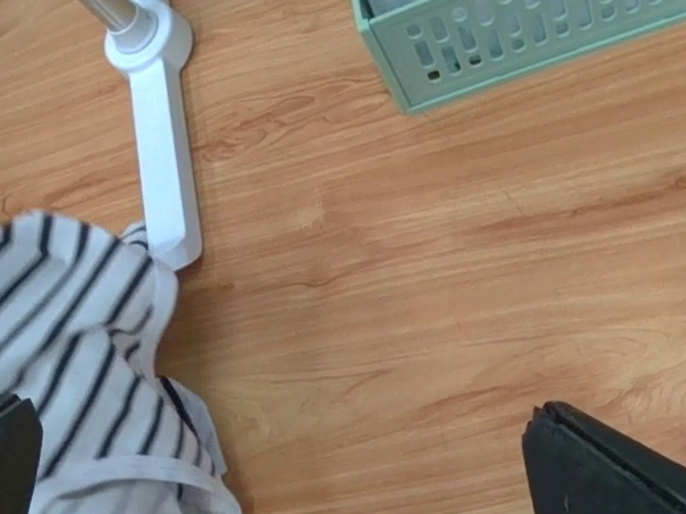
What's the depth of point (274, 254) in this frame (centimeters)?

Roughly 52.5 cm.

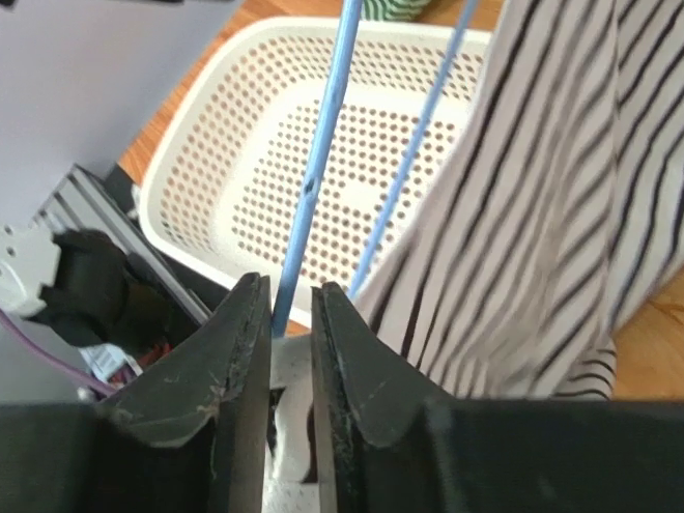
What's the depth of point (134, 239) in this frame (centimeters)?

Roughly 73.5 cm.

